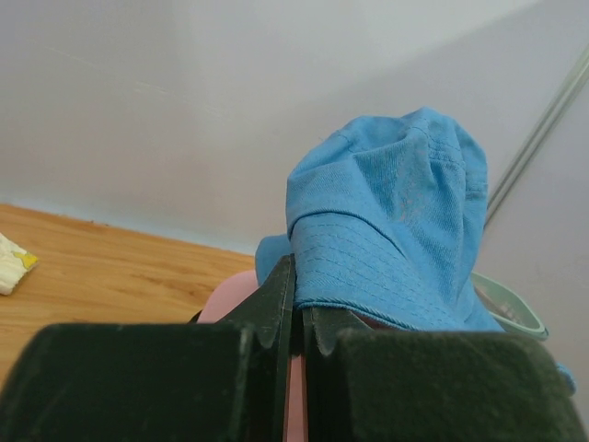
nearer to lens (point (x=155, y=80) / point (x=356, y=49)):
Point (x=155, y=80)
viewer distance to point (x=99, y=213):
0.611 m
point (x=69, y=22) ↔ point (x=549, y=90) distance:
0.996 m
